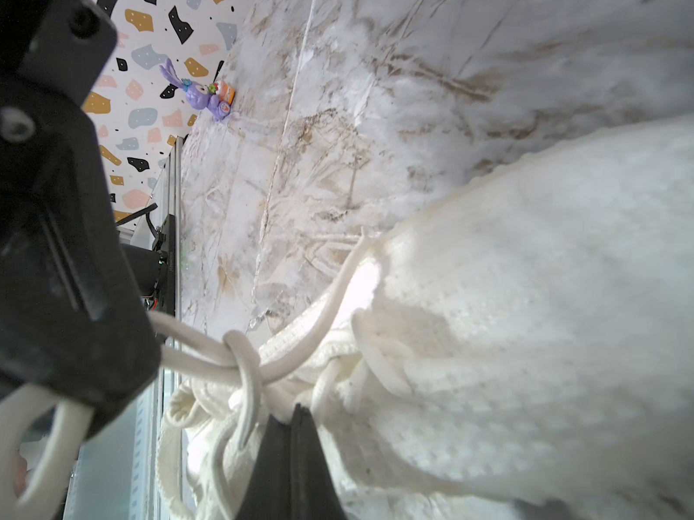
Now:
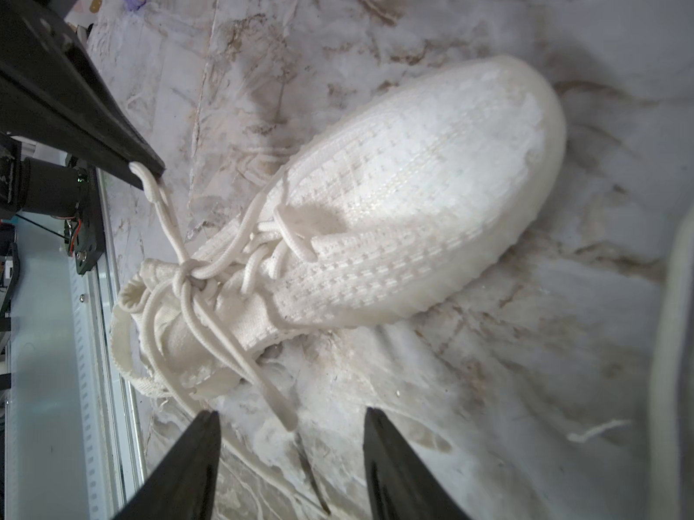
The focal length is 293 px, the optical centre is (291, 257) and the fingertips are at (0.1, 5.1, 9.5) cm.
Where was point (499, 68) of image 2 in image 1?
out of view
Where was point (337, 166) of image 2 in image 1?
[432, 263]
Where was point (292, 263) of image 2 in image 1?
[377, 393]
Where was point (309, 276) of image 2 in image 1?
[400, 415]
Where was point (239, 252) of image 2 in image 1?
[303, 365]
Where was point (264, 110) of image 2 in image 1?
[334, 196]
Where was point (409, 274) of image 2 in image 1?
[576, 440]
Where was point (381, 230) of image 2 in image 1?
[519, 364]
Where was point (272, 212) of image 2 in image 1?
[347, 318]
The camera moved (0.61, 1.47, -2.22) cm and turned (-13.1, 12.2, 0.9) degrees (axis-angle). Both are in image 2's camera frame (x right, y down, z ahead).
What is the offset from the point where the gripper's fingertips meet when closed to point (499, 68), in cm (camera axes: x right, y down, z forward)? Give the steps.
In image 1: out of view, so can't triangulate
Depth ≈ 9.3 cm
Right of the camera ≈ 6.6 cm
Down from the camera ≈ -5.6 cm
Offset = (right, down, depth) - fingertips = (6.6, -5.6, 9.3) - (0.1, 5.1, 9.5) = (6.5, -10.7, -0.2) cm
If I closed now, would that point be between the fingertips? no
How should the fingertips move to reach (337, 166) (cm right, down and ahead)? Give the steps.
In image 1: (432, 263)
Lens distortion: small, but non-square pixels can throw off triangulation
Depth ≈ 12.3 cm
Right of the camera ≈ 1.9 cm
Down from the camera ≈ -3.5 cm
Offset = (right, down, depth) - fingertips = (1.9, -3.5, 12.3) - (0.1, 5.1, 9.5) = (1.8, -8.6, 2.8) cm
If I closed now, would that point be between the fingertips? no
